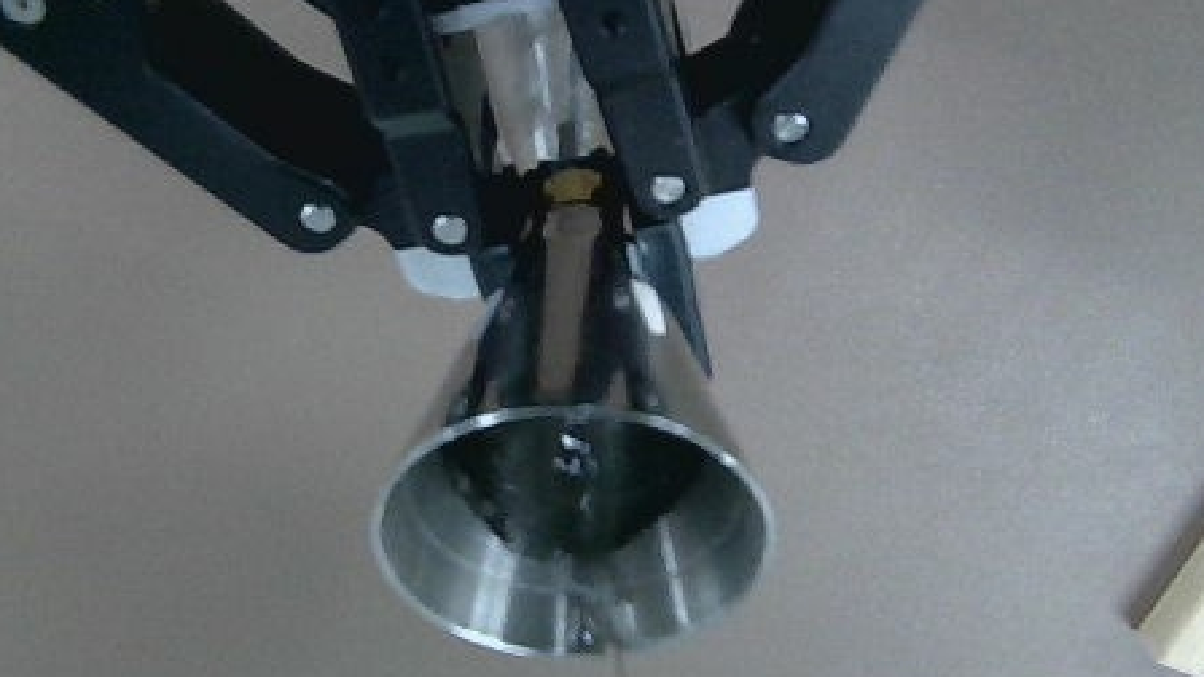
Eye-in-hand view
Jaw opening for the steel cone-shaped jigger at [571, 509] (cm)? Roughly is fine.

5

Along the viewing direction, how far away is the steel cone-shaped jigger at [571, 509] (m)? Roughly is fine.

0.18

